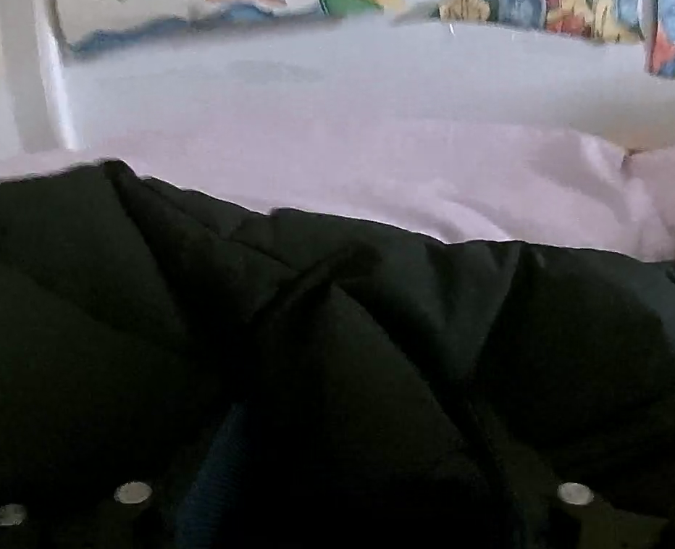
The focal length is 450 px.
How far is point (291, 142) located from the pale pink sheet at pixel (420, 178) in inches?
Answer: 3.0in.
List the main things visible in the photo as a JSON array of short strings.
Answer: ["black fabric item", "round silver snaps", "pale pink cloth", "white surface", "colorful printed pictures"]
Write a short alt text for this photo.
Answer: Dark, crumpled fabric with silver snaps lies in front of a pale pink cloth, with colorful pictures on a white surface behind.
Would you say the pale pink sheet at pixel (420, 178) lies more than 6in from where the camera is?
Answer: Yep.
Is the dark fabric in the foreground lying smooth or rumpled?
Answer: Rumpled, with folds and creases
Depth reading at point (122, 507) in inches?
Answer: 2.6in.
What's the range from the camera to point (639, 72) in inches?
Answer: 13.5in.
